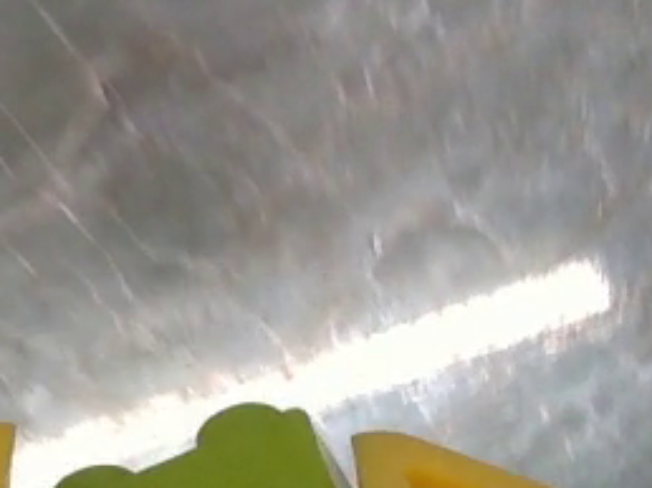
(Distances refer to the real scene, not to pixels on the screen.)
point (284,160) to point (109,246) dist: 0.035 m
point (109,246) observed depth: 0.176 m
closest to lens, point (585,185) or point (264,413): point (264,413)
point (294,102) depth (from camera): 0.175 m
